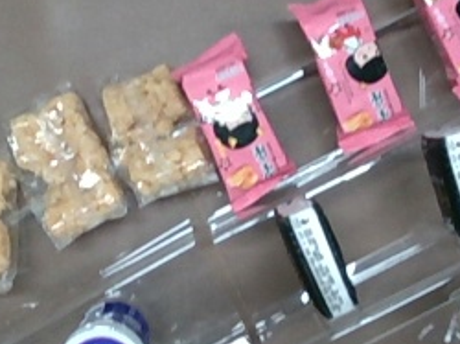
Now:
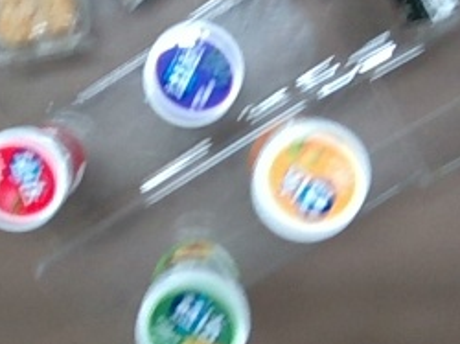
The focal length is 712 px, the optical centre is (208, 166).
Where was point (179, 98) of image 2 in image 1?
out of view
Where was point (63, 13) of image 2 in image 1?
out of view
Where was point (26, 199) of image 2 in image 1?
out of view
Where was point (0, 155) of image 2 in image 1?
out of view
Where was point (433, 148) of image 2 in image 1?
out of view
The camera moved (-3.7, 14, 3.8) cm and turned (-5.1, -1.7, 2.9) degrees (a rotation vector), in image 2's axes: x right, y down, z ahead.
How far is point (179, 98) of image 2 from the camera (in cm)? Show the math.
Same point in image 1: out of view, so can't triangulate
Estimated depth ≈ 39.8 cm
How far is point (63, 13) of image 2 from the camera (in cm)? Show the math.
Same point in image 1: out of view, so can't triangulate
Estimated depth ≈ 50.5 cm
